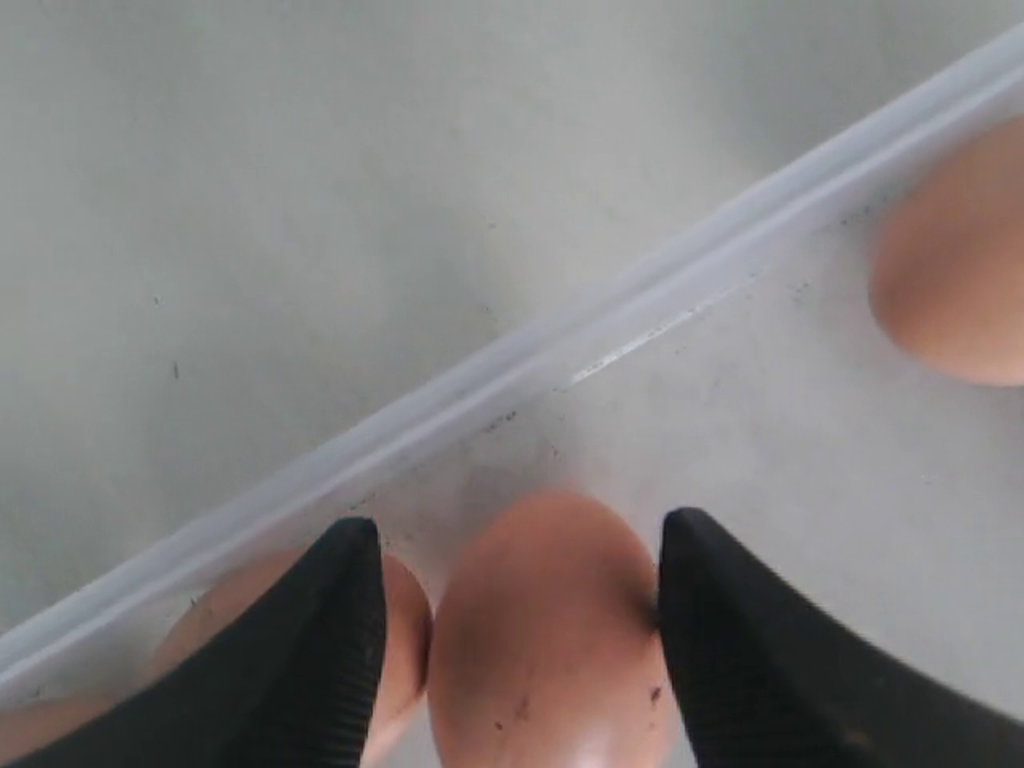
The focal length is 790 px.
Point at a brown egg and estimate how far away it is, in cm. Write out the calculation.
Location: (948, 280)
Opposite edges: (947, 160), (947, 371)
Span in the image = 371 - 160 = 211 px
Actual span ≈ 3.4 cm
Distance from the camera = focal length × actual span / span in the image = 790 × 3.4 / 211 = 12.7 cm
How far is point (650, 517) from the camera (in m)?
0.165
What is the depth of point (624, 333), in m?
0.168
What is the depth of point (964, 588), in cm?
15.5
